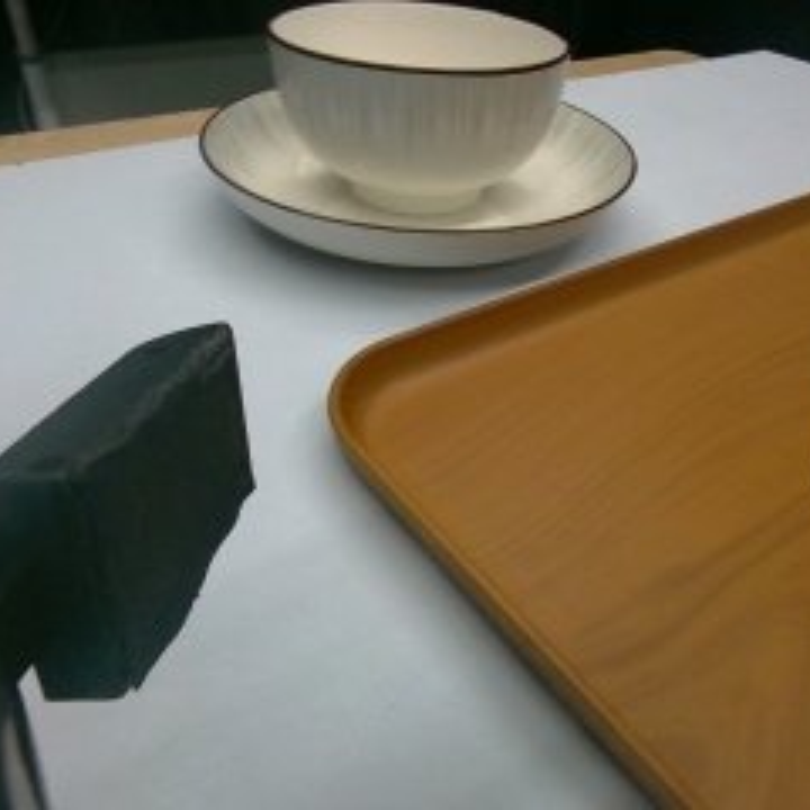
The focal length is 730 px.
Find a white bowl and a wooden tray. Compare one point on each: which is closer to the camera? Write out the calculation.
White bowl: pixel (416, 82), depth ≈ 24.0 cm
Wooden tray: pixel (582, 430), depth ≈ 20.8 cm
Depths: 20.8 < 24.0
Answer: wooden tray
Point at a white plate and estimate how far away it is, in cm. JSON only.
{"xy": [497, 241], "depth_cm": 25.1}
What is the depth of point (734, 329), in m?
0.260
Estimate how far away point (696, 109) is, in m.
0.492
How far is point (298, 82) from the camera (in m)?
0.255
